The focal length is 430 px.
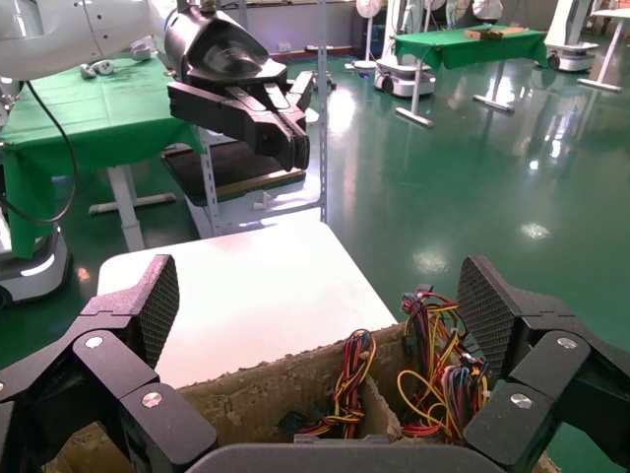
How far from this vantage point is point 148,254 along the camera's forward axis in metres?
1.06

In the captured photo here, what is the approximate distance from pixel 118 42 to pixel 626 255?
8.317 ft

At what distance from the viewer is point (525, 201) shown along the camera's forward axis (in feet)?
8.97

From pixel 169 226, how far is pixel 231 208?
2.394ft

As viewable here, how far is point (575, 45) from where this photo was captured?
209.50 inches

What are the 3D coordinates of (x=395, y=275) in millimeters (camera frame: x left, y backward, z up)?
(-389, -2136, -192)

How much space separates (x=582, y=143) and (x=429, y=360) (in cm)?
371.8

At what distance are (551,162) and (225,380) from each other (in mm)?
3381

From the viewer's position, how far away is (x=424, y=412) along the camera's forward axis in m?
0.43

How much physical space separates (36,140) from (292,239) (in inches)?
31.31

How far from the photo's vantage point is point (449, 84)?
198.85 inches

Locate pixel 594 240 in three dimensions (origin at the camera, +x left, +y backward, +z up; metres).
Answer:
(-1.488, -2.375, -0.025)

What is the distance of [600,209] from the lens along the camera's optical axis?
8.679ft

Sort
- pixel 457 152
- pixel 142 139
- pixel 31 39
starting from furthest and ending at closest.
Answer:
1. pixel 457 152
2. pixel 142 139
3. pixel 31 39

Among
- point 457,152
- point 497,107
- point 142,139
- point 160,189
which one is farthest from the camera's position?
point 497,107

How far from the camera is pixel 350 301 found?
94.0 cm

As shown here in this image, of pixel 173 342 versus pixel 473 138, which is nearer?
pixel 173 342

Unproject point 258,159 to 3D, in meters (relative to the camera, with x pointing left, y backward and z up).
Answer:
(0.285, -2.124, 0.383)

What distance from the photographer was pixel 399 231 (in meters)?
2.46

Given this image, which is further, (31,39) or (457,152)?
(457,152)

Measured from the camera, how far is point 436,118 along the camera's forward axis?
4055 millimetres

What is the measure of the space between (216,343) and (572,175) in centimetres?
298.2

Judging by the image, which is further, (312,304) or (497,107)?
(497,107)
